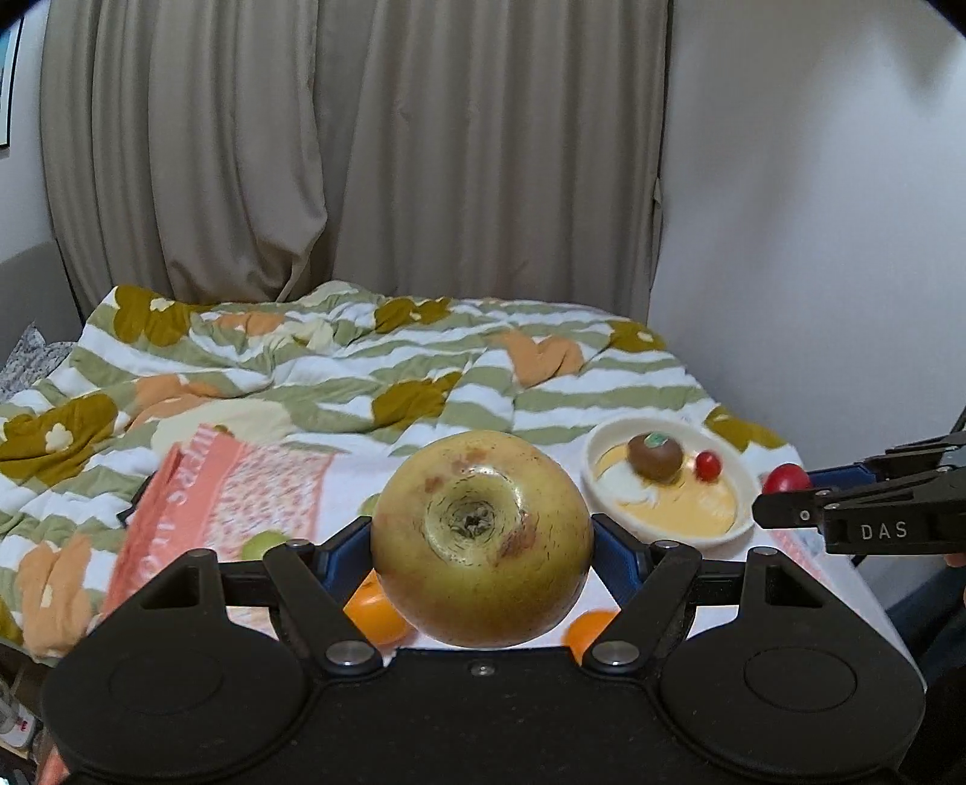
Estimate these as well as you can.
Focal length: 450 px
Taking x to grow rightward, would the offset dx = x_centre - x_object for the cherry tomato seen at (786, 478) be positive or negative?
Negative

If you stood opposite the camera facing the lens, which side is the cherry tomato seen at (786, 478) on, right or left?
Left

